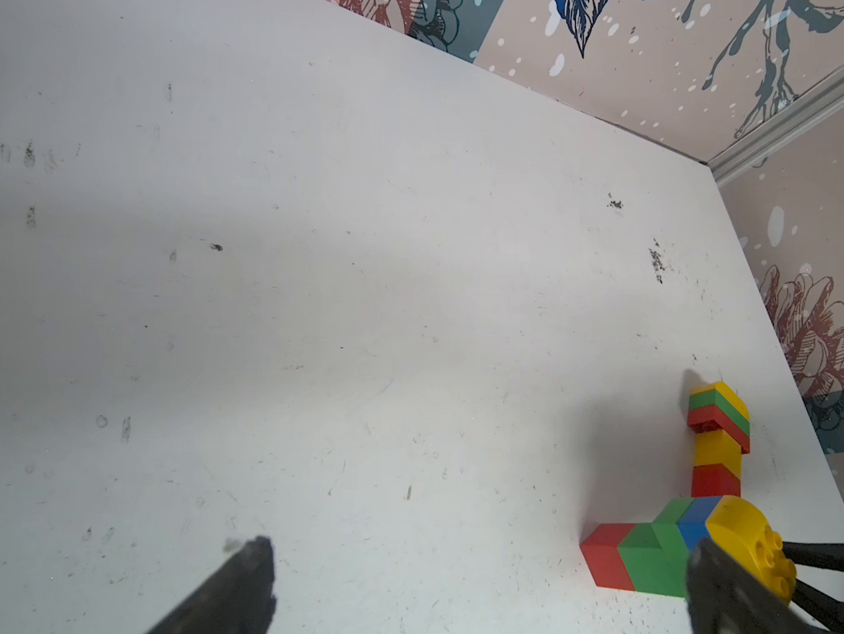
L/R of the small green brick at pixel [656, 566] w.r.t. gripper: Right.
tool-frame up/down offset to the small green brick at pixel [656, 566]: Down 17.6 cm.
range to the small green brick at pixel [656, 566]: 28.0 cm.
